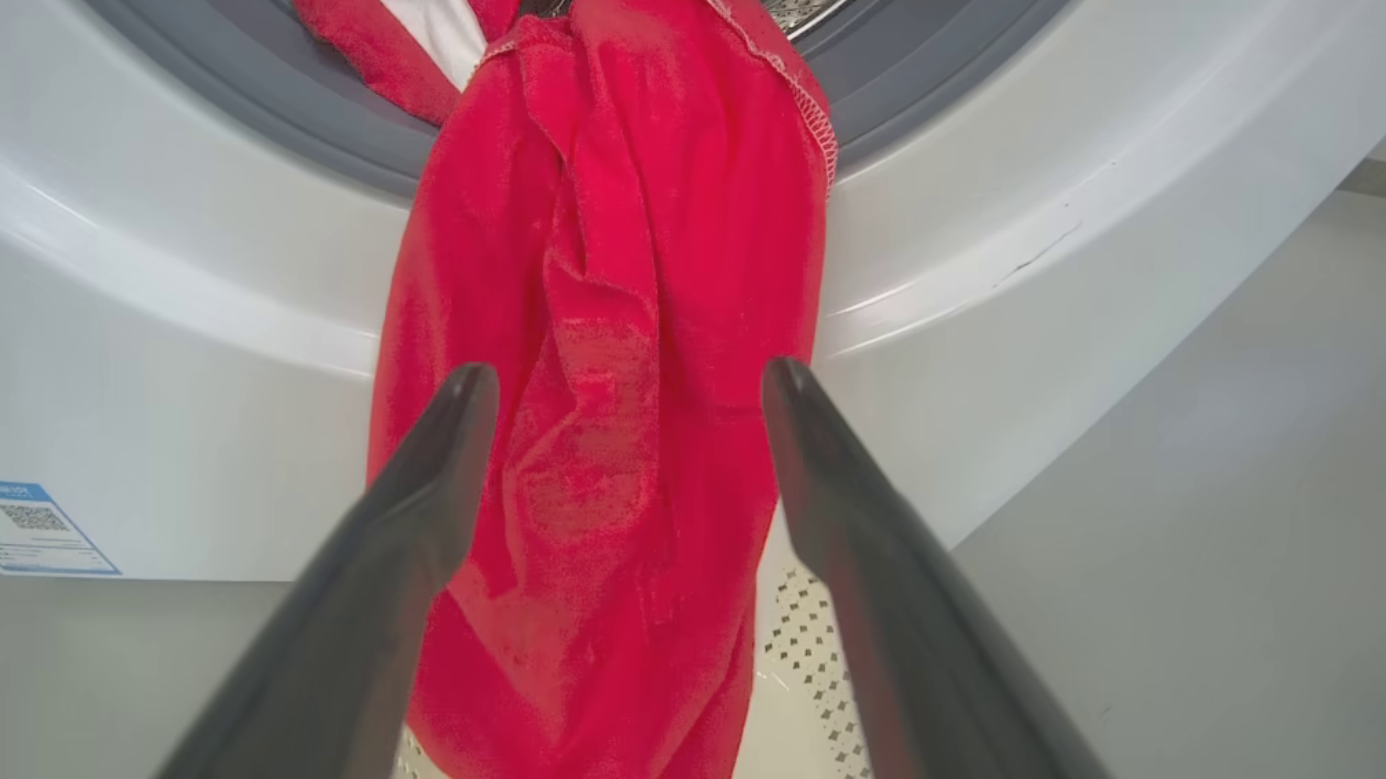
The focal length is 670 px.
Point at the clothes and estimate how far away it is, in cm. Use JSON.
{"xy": [598, 340], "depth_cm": 18.3}
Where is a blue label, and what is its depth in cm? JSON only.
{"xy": [8, 526], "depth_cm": 33.6}
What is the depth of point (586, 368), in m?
0.18
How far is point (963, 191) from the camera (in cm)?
23.3
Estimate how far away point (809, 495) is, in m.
0.08
